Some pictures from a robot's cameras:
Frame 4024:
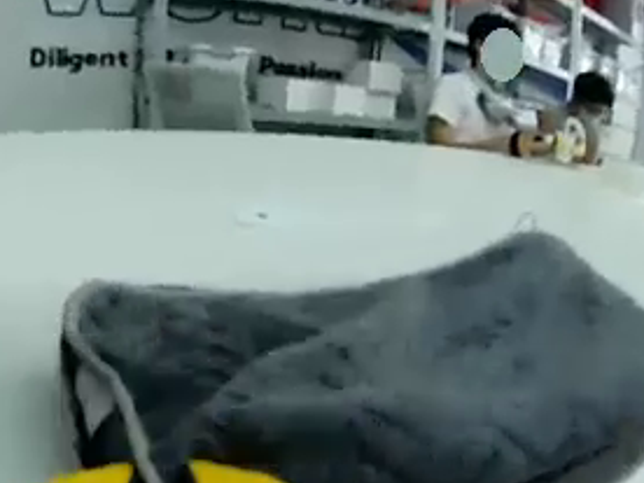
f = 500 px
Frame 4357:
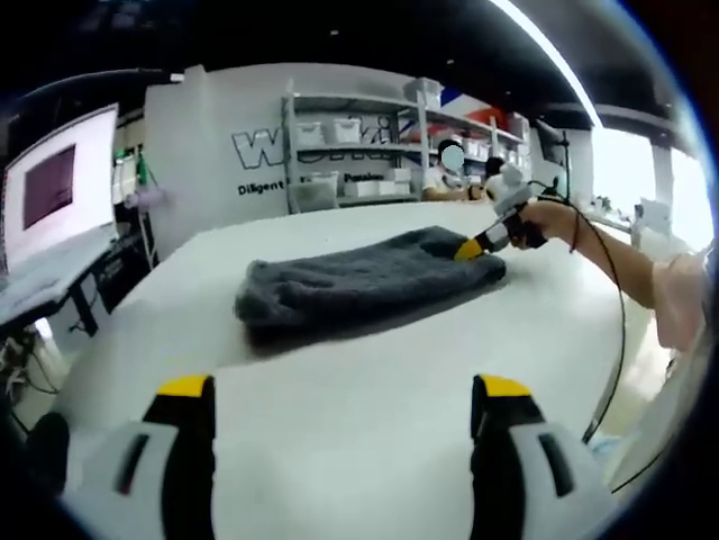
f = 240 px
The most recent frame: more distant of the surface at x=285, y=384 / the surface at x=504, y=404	the surface at x=285, y=384
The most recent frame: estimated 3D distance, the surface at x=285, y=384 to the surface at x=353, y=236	46 centimetres
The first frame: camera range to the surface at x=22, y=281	28 centimetres
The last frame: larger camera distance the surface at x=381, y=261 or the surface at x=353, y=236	the surface at x=353, y=236
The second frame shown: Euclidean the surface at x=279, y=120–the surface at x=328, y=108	59 centimetres
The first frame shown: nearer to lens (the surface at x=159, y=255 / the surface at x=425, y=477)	the surface at x=425, y=477
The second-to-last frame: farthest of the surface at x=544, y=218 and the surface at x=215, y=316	the surface at x=544, y=218
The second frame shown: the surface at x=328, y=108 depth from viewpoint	228 centimetres
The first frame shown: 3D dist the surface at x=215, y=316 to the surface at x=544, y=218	61 centimetres
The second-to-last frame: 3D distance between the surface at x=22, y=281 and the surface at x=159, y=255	11 centimetres
